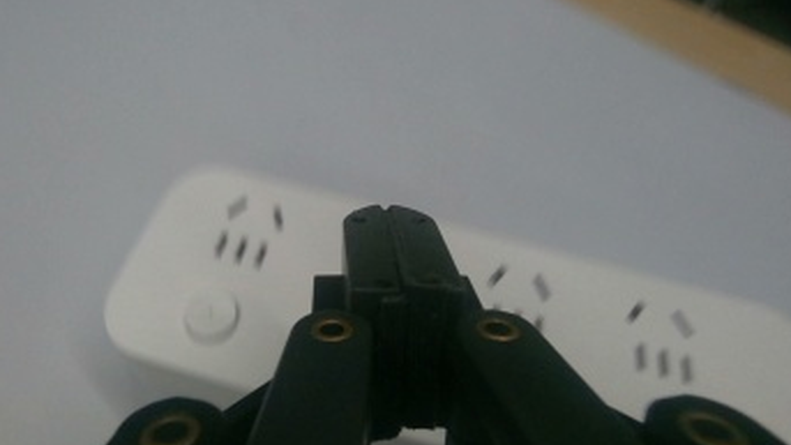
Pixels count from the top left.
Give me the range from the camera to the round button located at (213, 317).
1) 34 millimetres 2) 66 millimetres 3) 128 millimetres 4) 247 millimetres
3
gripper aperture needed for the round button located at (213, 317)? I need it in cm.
1.4 centimetres
